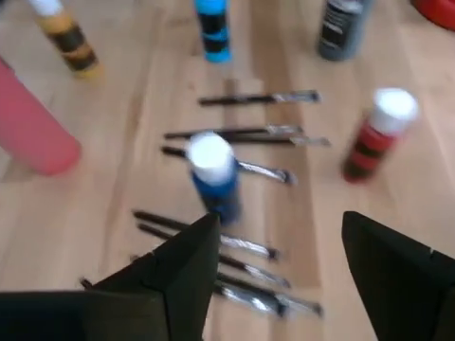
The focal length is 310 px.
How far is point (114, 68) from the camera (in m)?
0.37
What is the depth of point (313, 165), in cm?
30.2
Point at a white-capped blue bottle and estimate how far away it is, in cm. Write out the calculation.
Position in the image: (209, 154)
Opposite edges: (194, 184), (237, 173)
Apparent size = √((237 - 194)² + (184 - 173)²) = 44 px
Actual size ≈ 2.9 cm
Distance = focal length × actual size / apparent size = 310 × 2.9 / 44 = 20.4 cm
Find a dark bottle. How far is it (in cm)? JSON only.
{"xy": [340, 14], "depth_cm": 31.7}
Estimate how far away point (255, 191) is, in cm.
28.9
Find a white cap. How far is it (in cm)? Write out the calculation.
Position in the image: (395, 103)
Opposite edges: (389, 134), (399, 88)
Apparent size = √((399 - 389)² + (134 - 88)²) = 47 px
Actual size ≈ 3.3 cm
Distance = focal length × actual size / apparent size = 310 × 3.3 / 47 = 21.8 cm
